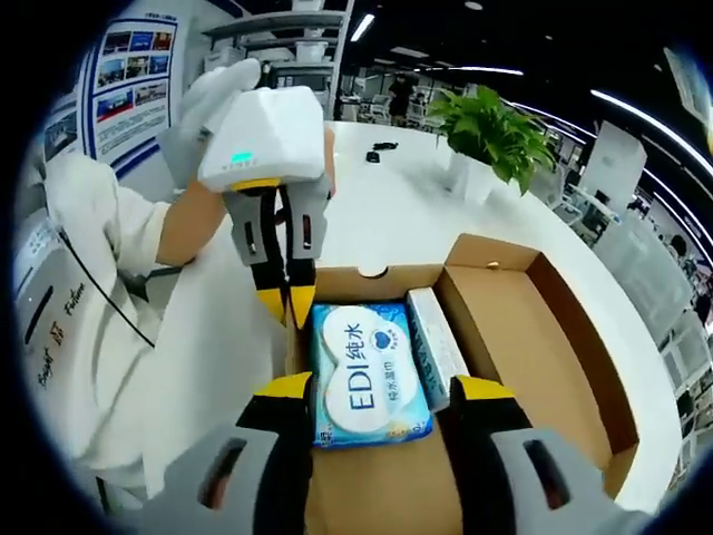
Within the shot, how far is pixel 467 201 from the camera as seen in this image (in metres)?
0.61

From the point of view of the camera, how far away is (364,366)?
17.3 centimetres

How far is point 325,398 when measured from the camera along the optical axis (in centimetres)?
15.0

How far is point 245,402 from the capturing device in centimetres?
18.2

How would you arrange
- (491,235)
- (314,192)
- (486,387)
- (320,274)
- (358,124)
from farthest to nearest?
(358,124)
(491,235)
(320,274)
(314,192)
(486,387)

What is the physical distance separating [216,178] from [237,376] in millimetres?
211

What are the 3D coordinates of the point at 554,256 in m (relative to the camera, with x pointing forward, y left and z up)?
(0.496, -0.480, 0.040)

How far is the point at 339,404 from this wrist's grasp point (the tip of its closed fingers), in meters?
0.06

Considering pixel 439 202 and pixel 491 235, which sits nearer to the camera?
pixel 491 235

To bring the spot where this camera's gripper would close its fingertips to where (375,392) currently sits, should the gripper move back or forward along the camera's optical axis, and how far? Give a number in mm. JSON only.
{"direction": "forward", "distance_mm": 31}

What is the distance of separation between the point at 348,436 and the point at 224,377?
0.499ft

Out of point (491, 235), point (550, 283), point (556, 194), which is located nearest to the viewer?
point (550, 283)

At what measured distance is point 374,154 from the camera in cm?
74.1

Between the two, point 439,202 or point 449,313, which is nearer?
point 449,313

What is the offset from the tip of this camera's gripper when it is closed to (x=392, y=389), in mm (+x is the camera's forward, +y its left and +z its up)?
(36, -2, -34)

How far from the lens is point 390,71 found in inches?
154.88

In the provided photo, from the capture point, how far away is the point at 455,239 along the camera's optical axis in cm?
45.1

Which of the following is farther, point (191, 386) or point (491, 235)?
point (491, 235)

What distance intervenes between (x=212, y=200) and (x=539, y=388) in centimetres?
39.8

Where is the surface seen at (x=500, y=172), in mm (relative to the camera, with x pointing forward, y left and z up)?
(480, -307, 244)

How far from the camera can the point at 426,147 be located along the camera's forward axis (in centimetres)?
105.9

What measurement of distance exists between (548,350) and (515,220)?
532 millimetres

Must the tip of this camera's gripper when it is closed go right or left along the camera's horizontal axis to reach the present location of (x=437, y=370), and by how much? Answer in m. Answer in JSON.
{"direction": "right", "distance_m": 0.041}

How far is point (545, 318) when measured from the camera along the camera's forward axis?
0.723 feet

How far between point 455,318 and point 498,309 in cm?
4.7

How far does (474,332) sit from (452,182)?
54.0 cm

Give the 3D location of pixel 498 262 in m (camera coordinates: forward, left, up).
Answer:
(0.255, -0.148, 0.011)
